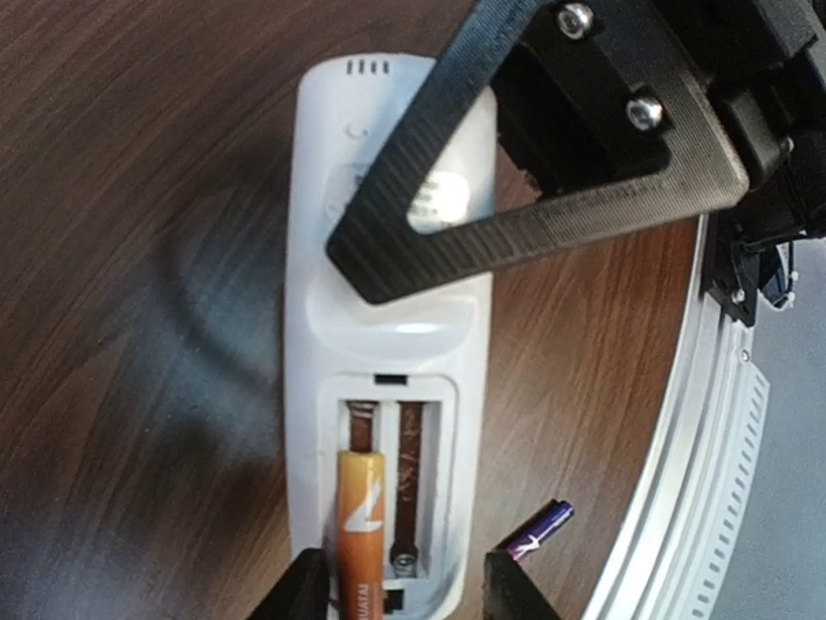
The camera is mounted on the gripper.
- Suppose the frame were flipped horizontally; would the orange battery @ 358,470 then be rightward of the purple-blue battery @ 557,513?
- Yes.
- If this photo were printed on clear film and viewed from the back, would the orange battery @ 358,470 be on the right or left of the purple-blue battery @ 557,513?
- Right.
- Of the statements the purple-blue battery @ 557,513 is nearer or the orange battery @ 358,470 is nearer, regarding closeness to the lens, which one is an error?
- The purple-blue battery is nearer.
